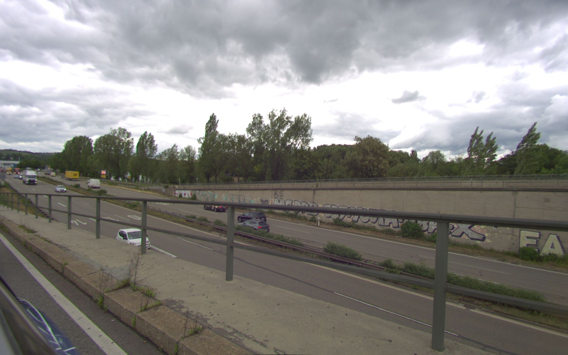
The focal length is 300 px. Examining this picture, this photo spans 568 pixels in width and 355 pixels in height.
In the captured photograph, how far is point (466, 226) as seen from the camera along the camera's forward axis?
2880 centimetres

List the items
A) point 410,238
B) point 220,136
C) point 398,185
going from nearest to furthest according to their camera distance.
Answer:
point 410,238
point 398,185
point 220,136

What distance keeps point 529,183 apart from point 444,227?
400 inches

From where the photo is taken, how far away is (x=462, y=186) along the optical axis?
34.6 m

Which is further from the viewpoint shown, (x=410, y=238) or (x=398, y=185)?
(x=398, y=185)

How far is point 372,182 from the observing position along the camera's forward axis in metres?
42.1

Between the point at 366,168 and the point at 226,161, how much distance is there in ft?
100

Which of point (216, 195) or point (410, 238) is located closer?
point (410, 238)

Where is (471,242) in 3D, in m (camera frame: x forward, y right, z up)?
(28.51, 18.52, -6.16)

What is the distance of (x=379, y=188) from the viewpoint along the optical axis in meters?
34.6

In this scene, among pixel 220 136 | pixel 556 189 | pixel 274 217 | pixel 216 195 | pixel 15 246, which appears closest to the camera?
pixel 15 246

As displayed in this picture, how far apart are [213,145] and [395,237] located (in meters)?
53.1

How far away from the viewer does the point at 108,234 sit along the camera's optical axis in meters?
29.0

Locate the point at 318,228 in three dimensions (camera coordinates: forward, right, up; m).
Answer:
(36.99, 4.85, -6.34)

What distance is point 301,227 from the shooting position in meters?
37.5

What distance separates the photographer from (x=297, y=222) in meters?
40.1

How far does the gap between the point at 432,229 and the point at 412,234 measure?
2.02 meters

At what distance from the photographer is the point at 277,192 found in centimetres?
4556

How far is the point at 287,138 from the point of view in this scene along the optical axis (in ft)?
208

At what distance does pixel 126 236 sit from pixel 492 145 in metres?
47.3

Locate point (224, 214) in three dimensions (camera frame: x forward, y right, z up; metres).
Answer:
(46.17, -8.53, -5.79)

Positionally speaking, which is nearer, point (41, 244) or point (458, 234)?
point (41, 244)

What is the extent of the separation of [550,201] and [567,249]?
152 inches
